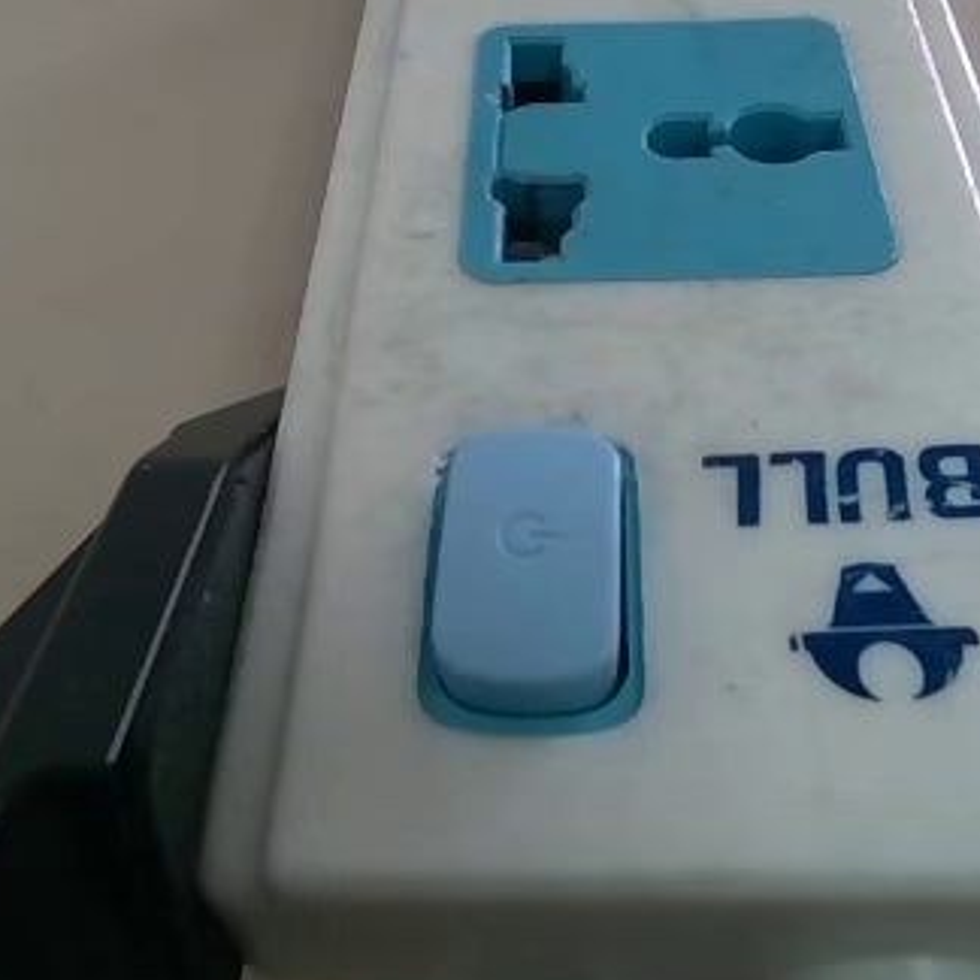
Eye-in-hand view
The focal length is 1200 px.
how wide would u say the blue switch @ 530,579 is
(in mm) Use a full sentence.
The breadth of the blue switch @ 530,579 is about 12 millimeters.
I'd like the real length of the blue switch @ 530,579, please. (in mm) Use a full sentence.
The estimate for the length of the blue switch @ 530,579 is 18 millimeters.
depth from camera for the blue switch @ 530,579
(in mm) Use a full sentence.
From the viewpoint of this photo, the blue switch @ 530,579 is 68 millimeters away.
